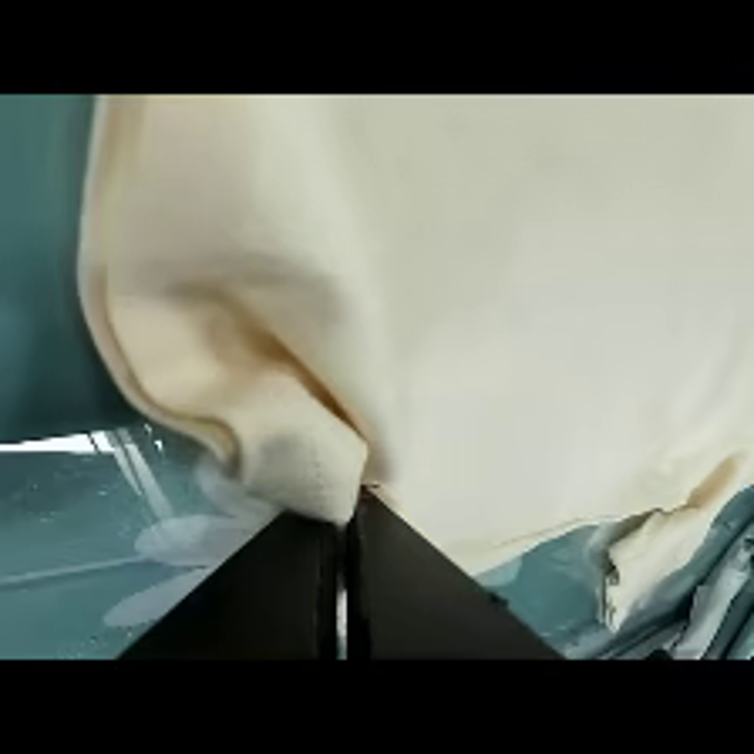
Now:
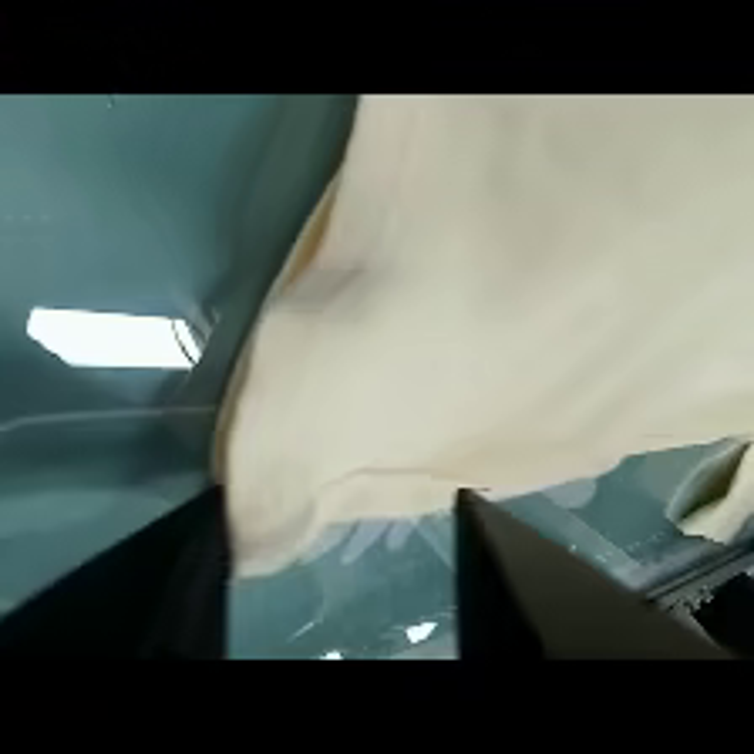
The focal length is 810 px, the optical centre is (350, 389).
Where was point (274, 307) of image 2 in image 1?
moved
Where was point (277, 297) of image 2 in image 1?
moved
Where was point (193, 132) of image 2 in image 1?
out of view
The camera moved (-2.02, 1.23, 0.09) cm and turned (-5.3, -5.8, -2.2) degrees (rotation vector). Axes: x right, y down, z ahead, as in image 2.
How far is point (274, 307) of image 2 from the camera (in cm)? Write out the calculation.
Match in image 1: it moved, so can't triangulate
Estimated depth ≈ 15.4 cm
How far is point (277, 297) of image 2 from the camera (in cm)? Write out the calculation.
Match in image 1: it moved, so can't triangulate
Estimated depth ≈ 15.2 cm
